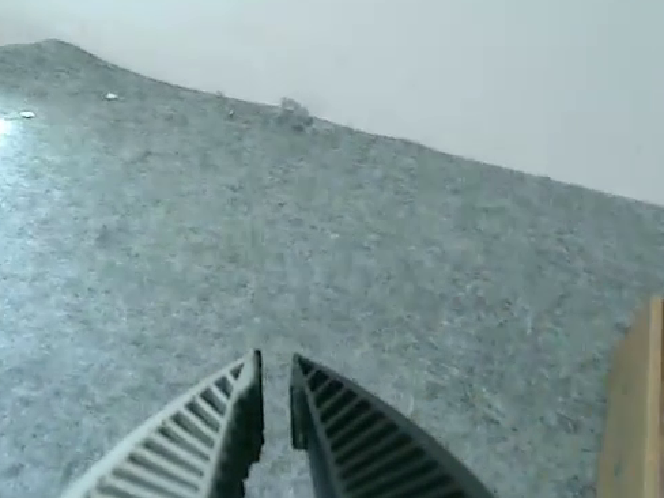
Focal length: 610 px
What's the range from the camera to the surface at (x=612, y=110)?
I'd say 44.5 cm.
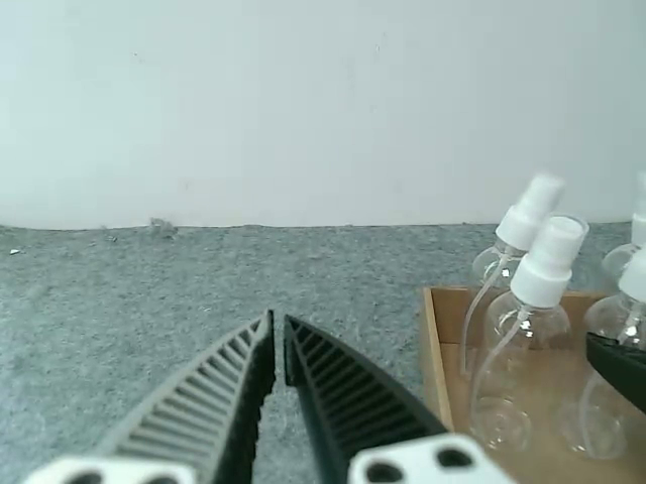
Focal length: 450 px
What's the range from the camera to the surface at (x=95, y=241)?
I'd say 43.3 cm.
